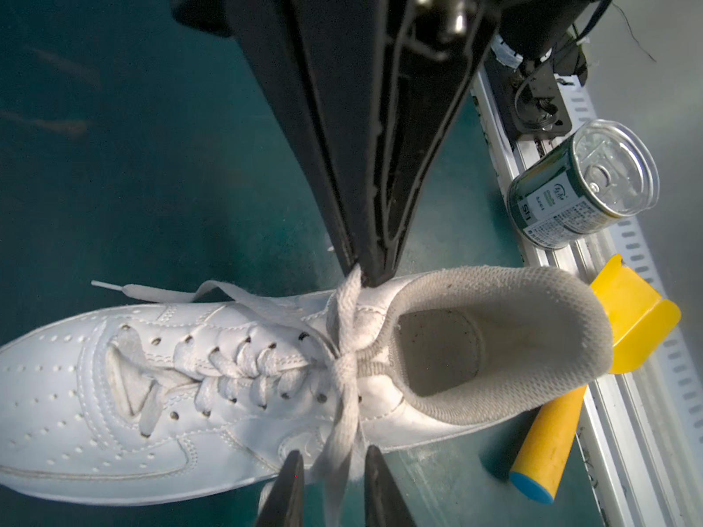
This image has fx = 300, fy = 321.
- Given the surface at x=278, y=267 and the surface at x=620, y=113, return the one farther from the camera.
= surface at x=620, y=113
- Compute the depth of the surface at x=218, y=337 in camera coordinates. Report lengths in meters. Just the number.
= 0.120
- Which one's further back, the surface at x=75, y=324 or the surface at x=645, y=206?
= surface at x=645, y=206
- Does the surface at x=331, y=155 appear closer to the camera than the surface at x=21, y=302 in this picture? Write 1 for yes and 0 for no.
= 1
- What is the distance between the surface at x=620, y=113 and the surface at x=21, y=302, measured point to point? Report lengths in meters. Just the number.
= 0.550
